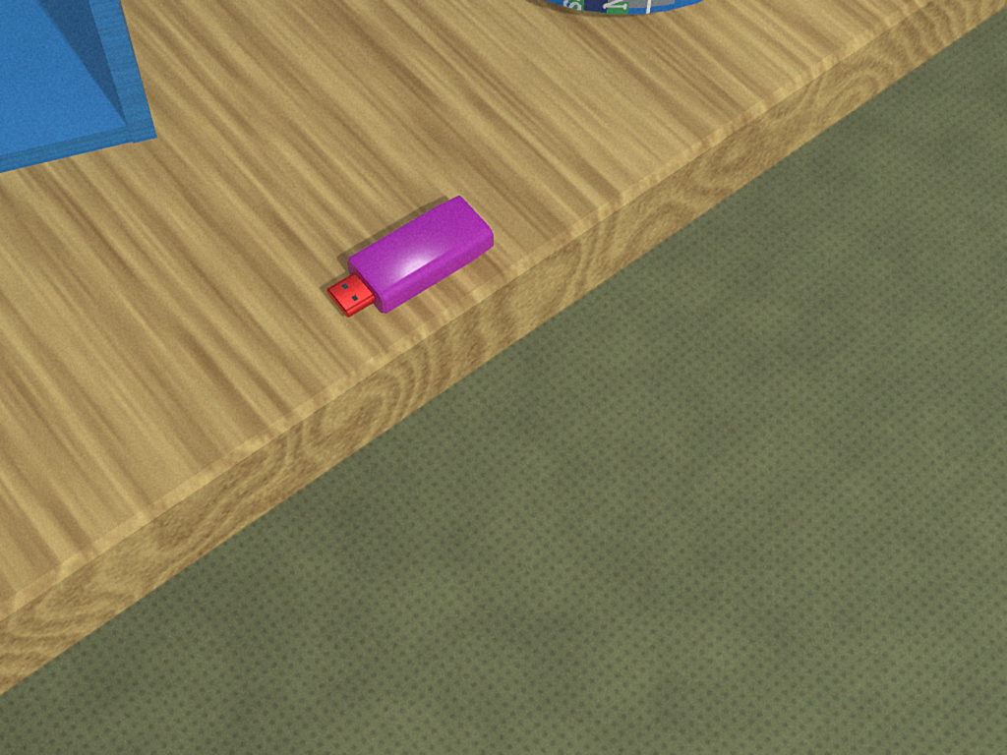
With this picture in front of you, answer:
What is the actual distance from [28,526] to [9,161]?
0.088m

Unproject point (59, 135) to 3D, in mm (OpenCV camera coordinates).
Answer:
(-97, -53, 323)

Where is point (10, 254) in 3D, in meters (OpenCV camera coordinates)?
(-0.105, -0.026, 0.313)

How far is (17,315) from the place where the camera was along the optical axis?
306 mm

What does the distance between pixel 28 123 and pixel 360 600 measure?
2.750ft

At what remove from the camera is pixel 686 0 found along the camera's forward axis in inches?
13.50

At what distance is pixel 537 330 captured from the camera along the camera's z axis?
4.134ft

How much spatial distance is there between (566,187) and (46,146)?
0.374ft

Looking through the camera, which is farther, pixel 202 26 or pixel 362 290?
pixel 202 26

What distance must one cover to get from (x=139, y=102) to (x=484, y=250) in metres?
0.082

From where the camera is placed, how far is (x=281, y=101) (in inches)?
13.23

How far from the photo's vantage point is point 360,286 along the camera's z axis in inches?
11.97

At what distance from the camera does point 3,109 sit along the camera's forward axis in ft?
1.073

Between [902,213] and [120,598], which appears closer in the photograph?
[120,598]

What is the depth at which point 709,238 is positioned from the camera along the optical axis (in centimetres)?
131.2

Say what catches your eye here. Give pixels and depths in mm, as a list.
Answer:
- plug (412, 258): 305 mm

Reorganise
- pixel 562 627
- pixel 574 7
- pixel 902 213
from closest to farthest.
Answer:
pixel 574 7 < pixel 562 627 < pixel 902 213

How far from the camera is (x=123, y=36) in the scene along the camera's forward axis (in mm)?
303
